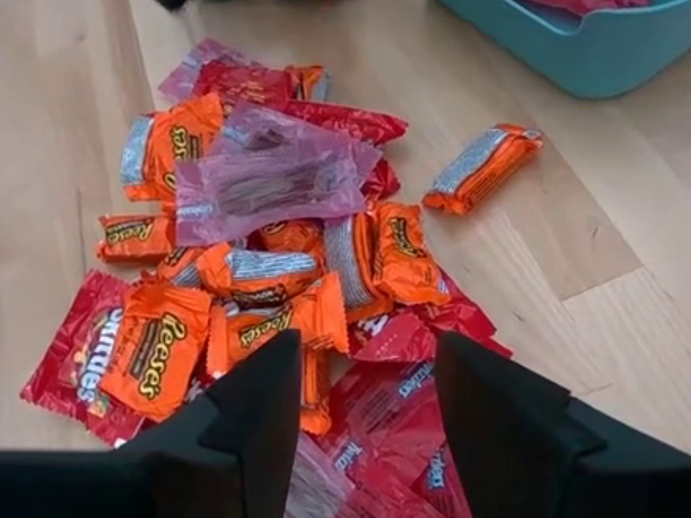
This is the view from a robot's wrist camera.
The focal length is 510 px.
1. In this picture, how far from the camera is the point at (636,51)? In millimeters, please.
275 millimeters
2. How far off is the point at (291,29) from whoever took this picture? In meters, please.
0.40 meters
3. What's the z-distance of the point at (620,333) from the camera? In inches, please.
10 inches
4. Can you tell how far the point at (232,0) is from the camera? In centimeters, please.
43 centimeters
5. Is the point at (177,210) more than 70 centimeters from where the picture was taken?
no
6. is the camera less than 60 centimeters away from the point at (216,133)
yes
